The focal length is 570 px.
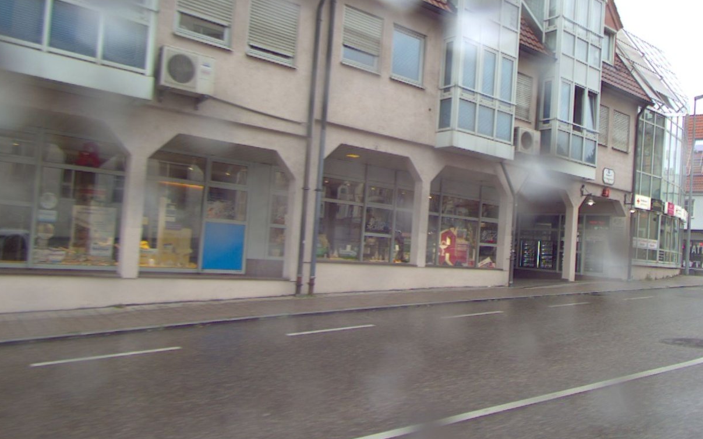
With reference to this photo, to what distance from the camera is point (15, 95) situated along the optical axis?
30.3ft

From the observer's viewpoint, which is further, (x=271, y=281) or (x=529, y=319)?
(x=271, y=281)

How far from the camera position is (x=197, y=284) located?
1096cm

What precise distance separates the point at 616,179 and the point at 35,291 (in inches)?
684

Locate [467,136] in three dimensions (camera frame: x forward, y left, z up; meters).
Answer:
(13.99, -2.89, 1.97)

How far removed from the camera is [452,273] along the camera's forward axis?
14.8 meters

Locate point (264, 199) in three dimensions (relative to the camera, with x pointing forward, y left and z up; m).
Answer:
(14.16, 2.10, 0.46)

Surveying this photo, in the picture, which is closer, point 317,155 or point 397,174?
point 317,155

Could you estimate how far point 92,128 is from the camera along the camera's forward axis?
1153 cm

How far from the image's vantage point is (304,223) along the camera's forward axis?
40.1 ft

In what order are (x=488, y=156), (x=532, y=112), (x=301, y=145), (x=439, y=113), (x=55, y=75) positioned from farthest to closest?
(x=532, y=112) → (x=488, y=156) → (x=439, y=113) → (x=301, y=145) → (x=55, y=75)

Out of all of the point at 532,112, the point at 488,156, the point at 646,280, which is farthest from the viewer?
the point at 646,280

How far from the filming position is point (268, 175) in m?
14.1

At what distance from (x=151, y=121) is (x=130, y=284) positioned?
109 inches

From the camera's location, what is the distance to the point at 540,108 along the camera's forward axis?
648 inches

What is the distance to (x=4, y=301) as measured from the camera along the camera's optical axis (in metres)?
9.21

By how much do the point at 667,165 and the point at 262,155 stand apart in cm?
1752

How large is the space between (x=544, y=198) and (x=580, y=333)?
603 inches

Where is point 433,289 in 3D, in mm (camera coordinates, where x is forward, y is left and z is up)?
(13243, -1926, -1554)

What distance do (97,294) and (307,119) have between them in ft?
16.6

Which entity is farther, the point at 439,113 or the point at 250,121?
the point at 439,113

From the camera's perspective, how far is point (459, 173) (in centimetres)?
1781

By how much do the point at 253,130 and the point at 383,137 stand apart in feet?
10.8
